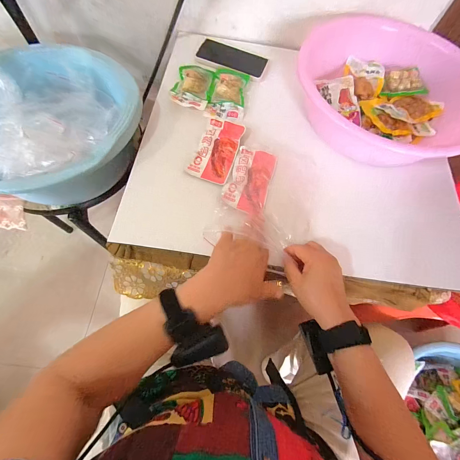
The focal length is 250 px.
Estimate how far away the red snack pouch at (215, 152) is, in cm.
47.1
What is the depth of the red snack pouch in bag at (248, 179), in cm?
44.9
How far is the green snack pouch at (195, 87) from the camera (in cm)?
52.6
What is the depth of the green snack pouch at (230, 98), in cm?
52.4
